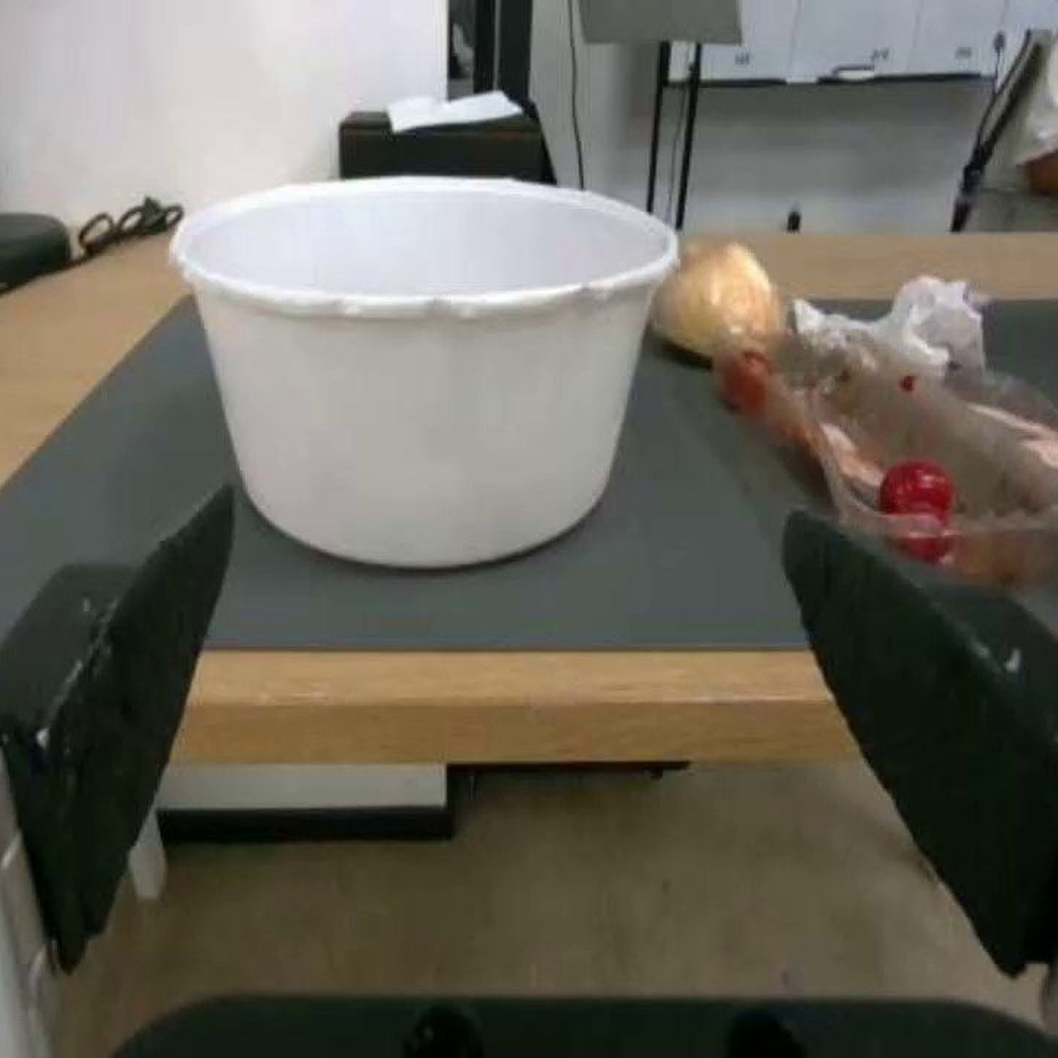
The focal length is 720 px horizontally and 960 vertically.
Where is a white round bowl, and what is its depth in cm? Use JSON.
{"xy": [423, 368], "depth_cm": 26.3}
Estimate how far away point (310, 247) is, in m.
0.426
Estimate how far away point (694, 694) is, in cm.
26.9
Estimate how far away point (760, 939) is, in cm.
110.9
